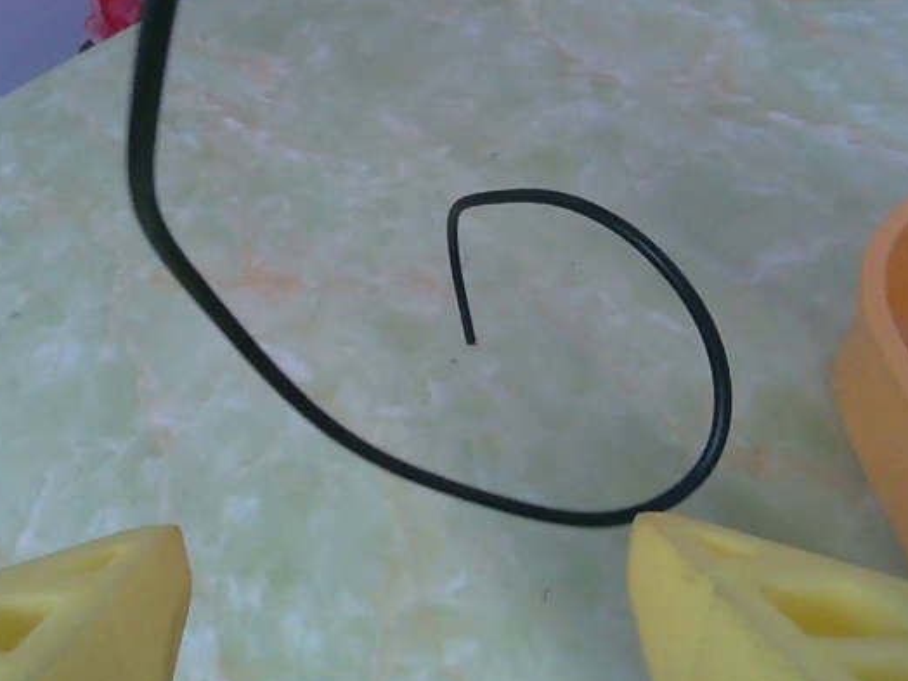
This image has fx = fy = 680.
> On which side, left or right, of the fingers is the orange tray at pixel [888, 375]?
right
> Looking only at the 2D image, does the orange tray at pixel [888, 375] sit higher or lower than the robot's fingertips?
higher
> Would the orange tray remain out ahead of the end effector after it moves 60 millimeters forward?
yep
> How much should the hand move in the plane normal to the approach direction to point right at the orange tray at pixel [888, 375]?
127 millimeters to the right; 21 millimeters down
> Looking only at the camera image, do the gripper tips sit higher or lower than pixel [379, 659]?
higher
